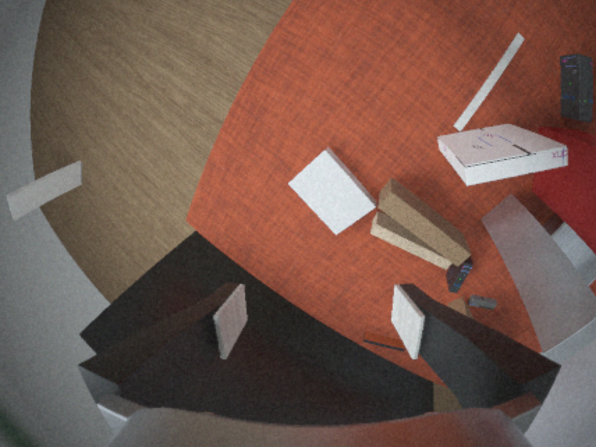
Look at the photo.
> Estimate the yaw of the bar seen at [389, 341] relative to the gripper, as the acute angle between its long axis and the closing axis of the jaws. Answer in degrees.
Roughly 11°
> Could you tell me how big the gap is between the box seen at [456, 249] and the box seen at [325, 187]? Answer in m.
Roughly 0.014 meters
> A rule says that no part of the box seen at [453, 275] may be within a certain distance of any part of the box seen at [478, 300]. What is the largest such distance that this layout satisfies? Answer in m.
Roughly 0.063 meters
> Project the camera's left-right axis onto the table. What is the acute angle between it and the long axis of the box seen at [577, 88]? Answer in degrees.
Roughly 82°
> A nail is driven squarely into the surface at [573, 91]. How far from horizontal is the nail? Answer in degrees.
Roughly 1°
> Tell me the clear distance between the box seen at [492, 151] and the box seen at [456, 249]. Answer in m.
Roughly 0.071 meters
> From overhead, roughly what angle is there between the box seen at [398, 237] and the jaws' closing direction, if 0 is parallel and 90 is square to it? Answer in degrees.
Roughly 22°
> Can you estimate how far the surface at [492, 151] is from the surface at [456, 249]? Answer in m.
Roughly 0.154 meters
